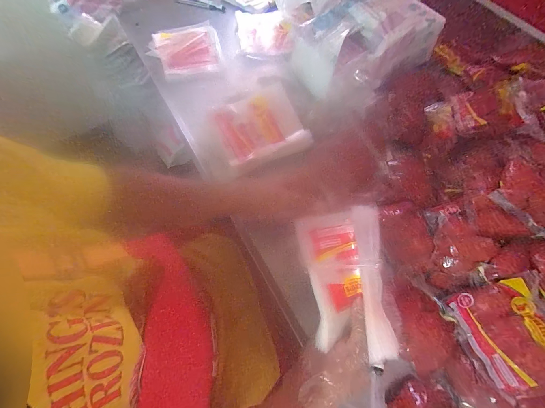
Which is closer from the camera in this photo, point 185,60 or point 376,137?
point 376,137

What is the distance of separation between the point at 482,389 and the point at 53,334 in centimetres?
50.0

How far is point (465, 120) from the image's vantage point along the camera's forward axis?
461 millimetres

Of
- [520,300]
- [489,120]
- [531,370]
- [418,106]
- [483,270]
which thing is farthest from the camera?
[418,106]

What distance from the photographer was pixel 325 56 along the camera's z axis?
0.553 m

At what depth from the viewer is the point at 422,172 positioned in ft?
1.594

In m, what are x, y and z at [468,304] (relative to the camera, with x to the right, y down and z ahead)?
(0.296, 0.152, 0.369)

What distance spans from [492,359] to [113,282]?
49.6 cm

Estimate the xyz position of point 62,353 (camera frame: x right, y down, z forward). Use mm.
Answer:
(-182, 130, 210)

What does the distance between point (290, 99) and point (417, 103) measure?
30.5cm

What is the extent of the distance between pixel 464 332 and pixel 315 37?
633 millimetres

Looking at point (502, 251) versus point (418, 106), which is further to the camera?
point (418, 106)

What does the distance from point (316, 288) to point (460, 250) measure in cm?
26.5

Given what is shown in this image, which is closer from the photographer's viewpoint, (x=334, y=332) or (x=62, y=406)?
(x=62, y=406)

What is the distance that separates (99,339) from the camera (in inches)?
9.47

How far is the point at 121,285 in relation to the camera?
0.285 meters

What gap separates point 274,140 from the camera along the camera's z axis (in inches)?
20.32

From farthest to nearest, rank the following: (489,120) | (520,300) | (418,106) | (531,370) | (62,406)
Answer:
(418,106) → (489,120) → (520,300) → (531,370) → (62,406)

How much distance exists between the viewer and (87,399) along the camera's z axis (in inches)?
8.50

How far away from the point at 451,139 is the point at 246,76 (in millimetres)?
495

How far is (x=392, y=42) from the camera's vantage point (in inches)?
21.54

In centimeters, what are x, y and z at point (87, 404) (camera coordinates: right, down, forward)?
(-16.3, 17.7, 21.5)

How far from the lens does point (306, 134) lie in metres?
0.512
